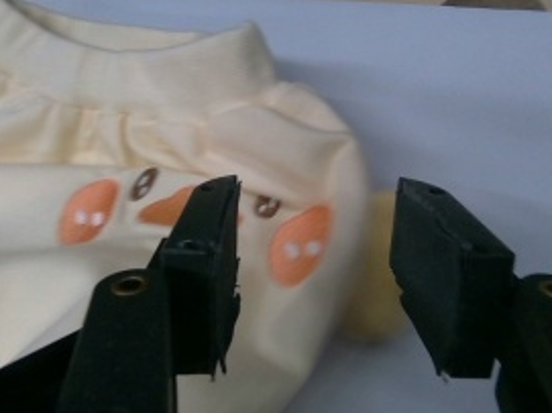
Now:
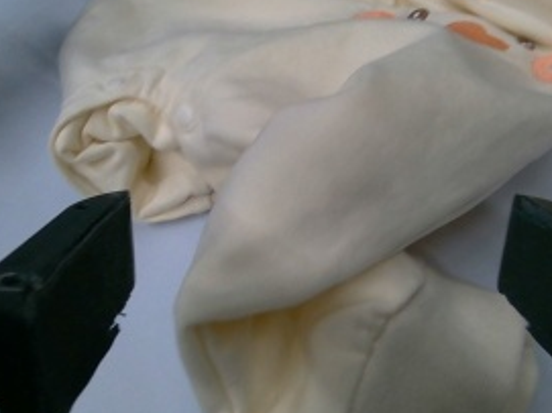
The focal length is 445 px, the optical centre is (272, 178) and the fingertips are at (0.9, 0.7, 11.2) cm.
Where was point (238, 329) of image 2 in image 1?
out of view
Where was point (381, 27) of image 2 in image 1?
[38, 274]
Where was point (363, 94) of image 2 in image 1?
out of view
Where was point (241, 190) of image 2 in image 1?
out of view
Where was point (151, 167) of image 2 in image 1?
out of view
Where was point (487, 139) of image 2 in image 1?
out of view
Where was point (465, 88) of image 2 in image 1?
out of view
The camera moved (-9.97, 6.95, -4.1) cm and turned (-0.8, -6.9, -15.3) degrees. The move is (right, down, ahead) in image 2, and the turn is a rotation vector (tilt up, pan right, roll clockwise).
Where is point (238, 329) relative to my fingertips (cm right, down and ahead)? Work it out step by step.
Match in image 1: out of view, so can't triangulate
Depth ~ 12.3 cm
Right of the camera = (x - centre x) * depth / focal length = (238 - 272) * 12.3 / 445 = -0.9 cm
Down from the camera = (y - centre y) * depth / focal length = (329 - 178) * 12.3 / 445 = 4.2 cm
Offset = (right, down, depth) - fingertips = (-0.9, 4.2, 12.3) - (0.9, 0.7, 11.2) = (-1.8, 3.5, 1.1) cm
Would closing now pinch that exact spot? no
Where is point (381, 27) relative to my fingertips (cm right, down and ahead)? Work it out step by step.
Match in image 1: (38, 274)
Lens distortion: small
With the camera's turn undone = (38, 274) rotated by (0.8, 6.9, 15.3) degrees = (88, 208)
Disparity in x = 88 - 381 = -293 px
Pixels from centre = 88 - 272 = -184 px
Depth = (focal length * move right - pixels from centre * move ahead) / disparity = (445 * (-9.97) - (-184) * (-4.1)) / (-293) = (-4436.65 - 754.4) / (-293) = -5191.05 / (-293) = 17.7 cm
Right of the camera = (x - centre x) * depth / focal length = (381 - 272) * 17.7 / 445 = 4.3 cm
Down from the camera = (y - centre y) * depth / focal length = (27 - 178) * 17.7 / 445 = -6.0 cm
Offset = (right, down, depth) - fingertips = (4.3, -6.0, 17.7) - (0.9, 0.7, 11.2) = (3.4, -6.7, 6.5) cm
Would closing now pinch that exact spot? no
